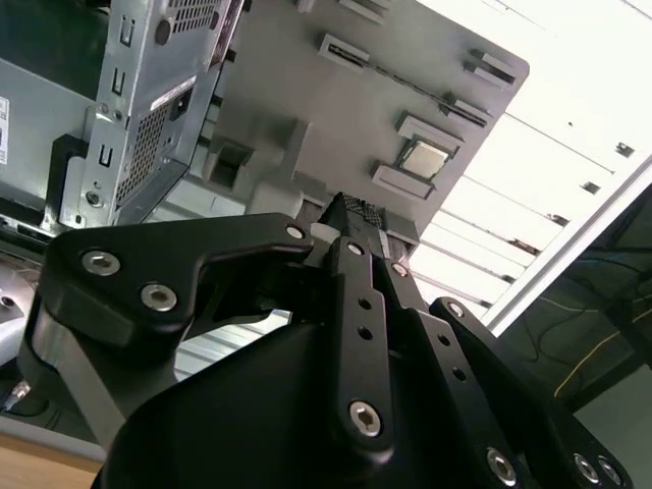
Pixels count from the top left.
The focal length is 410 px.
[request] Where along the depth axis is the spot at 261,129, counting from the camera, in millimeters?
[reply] 352 millimeters.
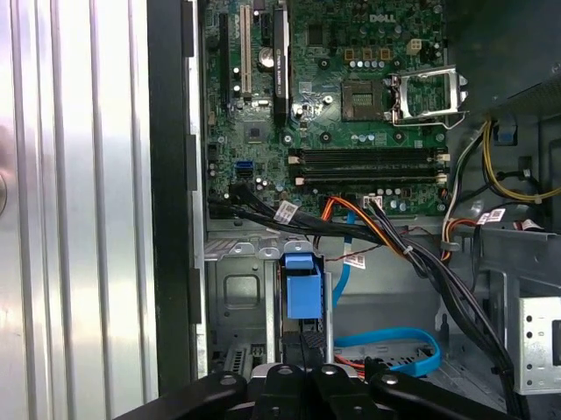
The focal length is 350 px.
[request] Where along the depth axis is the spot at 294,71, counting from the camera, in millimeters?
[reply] 350 millimeters.
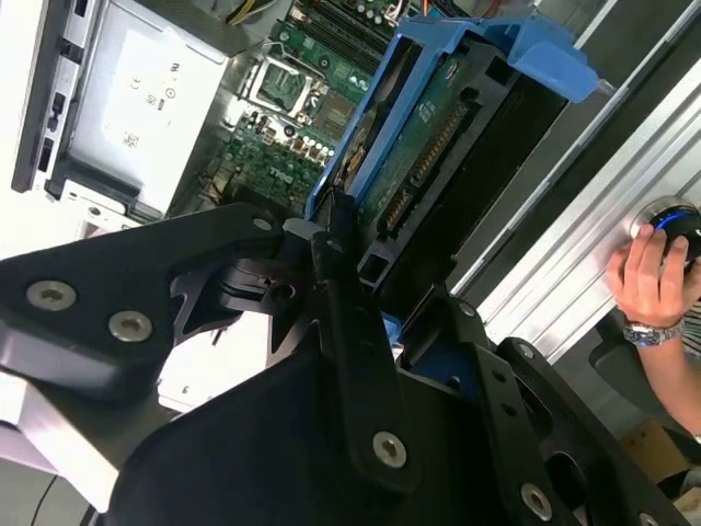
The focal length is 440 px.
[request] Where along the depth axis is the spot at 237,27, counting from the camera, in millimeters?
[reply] 389 millimeters.
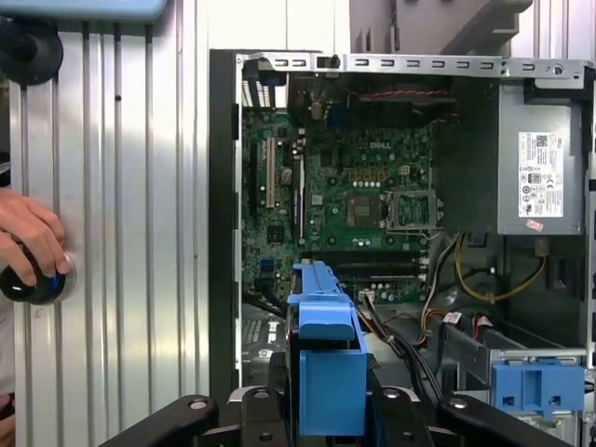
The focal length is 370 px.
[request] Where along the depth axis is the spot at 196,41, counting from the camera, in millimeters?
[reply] 481 millimeters.
